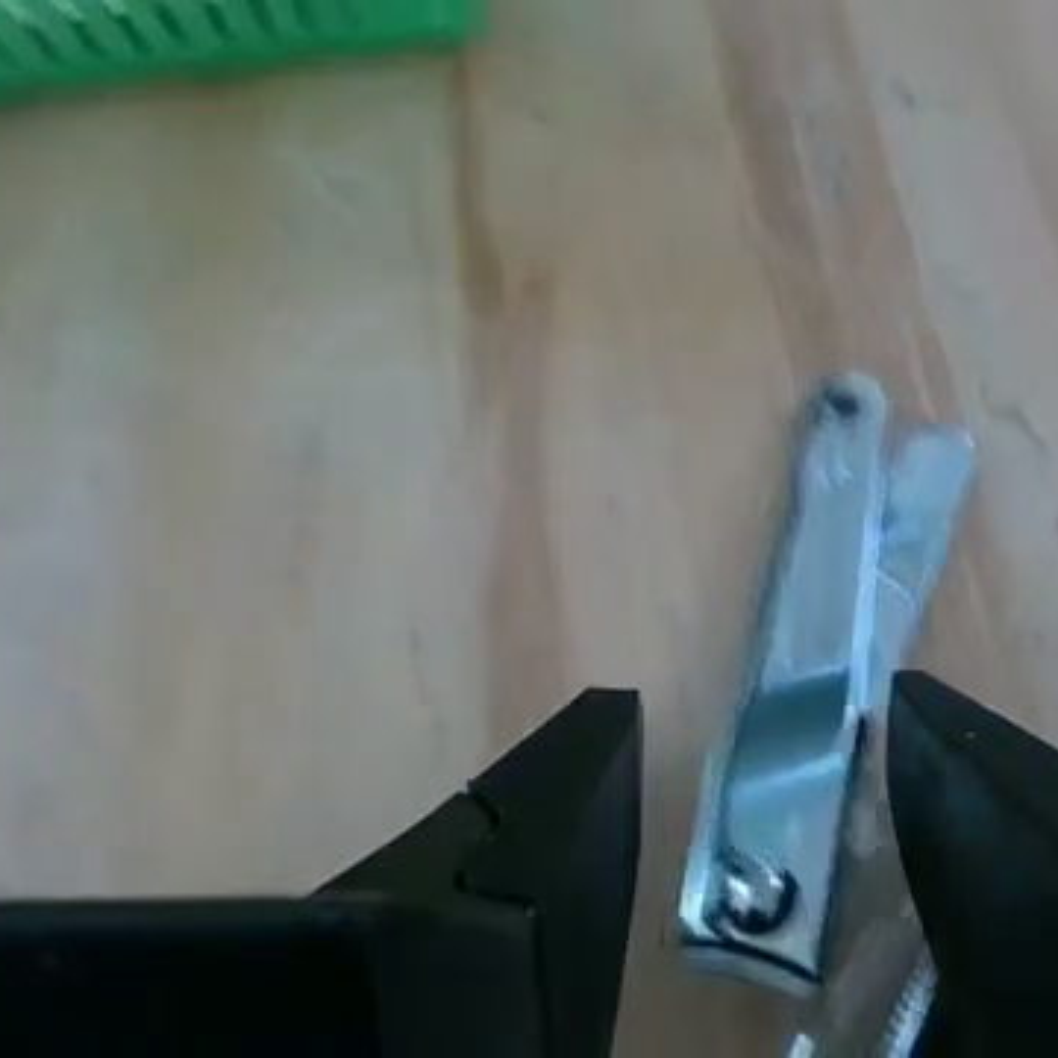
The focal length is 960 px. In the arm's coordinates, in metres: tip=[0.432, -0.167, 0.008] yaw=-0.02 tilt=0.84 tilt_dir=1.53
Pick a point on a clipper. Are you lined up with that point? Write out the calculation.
Clipper: pixel (789, 747)
Where the gripper would land if lowered straight down: (754, 722)
Gap right in the picture: about 0.004 m
Gap up in the picture: about -0.003 m
Picture right, in the arm's axes = (cos(yaw), sin(yaw)) = (cos(-0.02), sin(-0.02)) = (1.000, -0.020)
Picture up, in the arm's axes = (-sin(yaw), cos(yaw)) = (0.020, 1.000)
Move = gap right * picture right + gap up * picture up = 0.004 * (1.000, -0.020) + (-0.003) * (0.020, 1.000) = (0.004, -0.003) m
New position = tip + move = (0.432, -0.167) + (0.004, -0.003) = (0.436, -0.170) m
Length of the move = sqrt(0.004^2 + (-0.003)^2) = 0.005 m
Lined up (within 0.02 m)? 0.005 < 0.02, so yes
